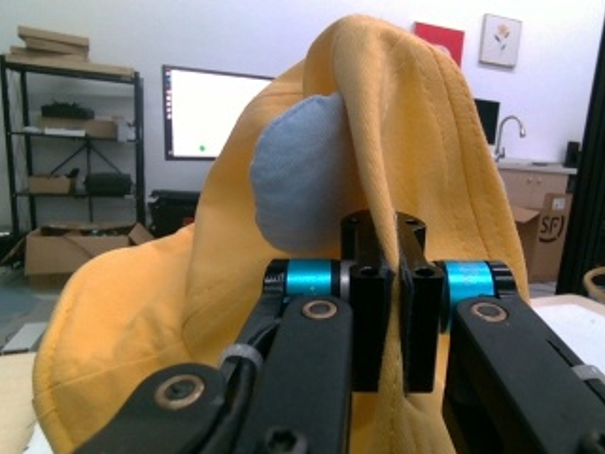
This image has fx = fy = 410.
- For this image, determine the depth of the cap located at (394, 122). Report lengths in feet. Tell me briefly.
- Around 0.4 ft.
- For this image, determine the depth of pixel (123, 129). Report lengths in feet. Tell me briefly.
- Around 9.3 ft.
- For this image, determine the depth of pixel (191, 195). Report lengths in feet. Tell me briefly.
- Around 9.3 ft.
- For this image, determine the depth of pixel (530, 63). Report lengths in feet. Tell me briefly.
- Around 11.8 ft.
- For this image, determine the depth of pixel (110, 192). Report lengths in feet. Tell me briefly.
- Around 9.5 ft.
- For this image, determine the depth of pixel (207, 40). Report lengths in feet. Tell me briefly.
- Around 9.7 ft.
